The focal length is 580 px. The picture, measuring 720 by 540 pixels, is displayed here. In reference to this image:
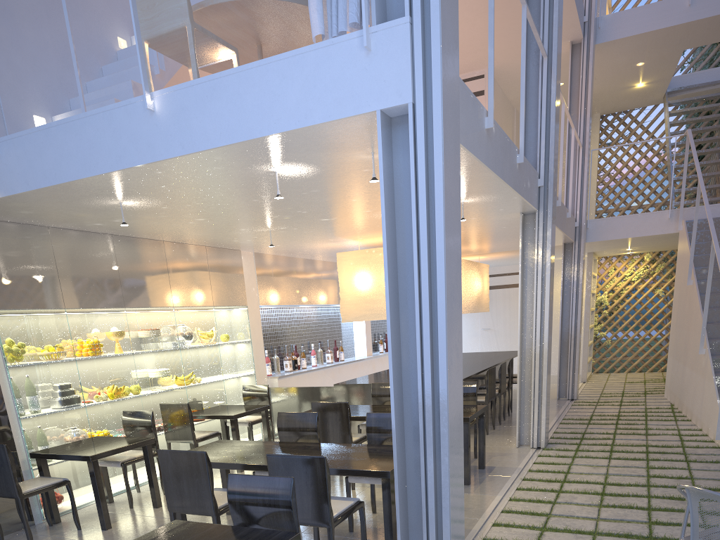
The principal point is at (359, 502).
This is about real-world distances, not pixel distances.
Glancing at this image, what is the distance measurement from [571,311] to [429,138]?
3716 millimetres

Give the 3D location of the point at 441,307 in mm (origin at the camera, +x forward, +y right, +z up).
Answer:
(1429, 202, 482)

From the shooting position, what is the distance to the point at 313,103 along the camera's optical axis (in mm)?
1412

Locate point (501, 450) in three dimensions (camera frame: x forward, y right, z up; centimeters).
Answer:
(329, 81, 30)

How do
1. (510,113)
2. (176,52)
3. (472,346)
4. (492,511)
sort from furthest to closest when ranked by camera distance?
1. (472,346)
2. (510,113)
3. (492,511)
4. (176,52)

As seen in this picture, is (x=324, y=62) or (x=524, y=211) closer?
(x=324, y=62)

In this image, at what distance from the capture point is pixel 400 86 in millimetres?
1321

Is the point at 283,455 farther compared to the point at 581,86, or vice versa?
the point at 581,86

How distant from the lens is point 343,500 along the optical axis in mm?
1821

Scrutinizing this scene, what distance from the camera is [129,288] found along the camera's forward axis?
2890mm

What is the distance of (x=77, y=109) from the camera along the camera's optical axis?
94.4 inches

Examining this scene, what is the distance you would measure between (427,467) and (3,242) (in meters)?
2.00

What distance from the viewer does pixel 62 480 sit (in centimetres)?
235

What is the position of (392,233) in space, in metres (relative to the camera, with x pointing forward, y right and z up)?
(1.47, 0.08, 0.68)

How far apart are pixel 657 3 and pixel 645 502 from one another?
3.97 meters

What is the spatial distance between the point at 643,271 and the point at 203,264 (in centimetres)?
499

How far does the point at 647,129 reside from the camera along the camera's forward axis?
5754 millimetres

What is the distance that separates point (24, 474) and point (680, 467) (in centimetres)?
295

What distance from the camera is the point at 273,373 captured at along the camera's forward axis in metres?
4.28

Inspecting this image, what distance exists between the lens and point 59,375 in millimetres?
2572

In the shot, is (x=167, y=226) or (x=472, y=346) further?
(x=472, y=346)

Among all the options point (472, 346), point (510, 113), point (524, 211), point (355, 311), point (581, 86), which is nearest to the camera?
point (524, 211)

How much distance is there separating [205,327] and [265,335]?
84 cm
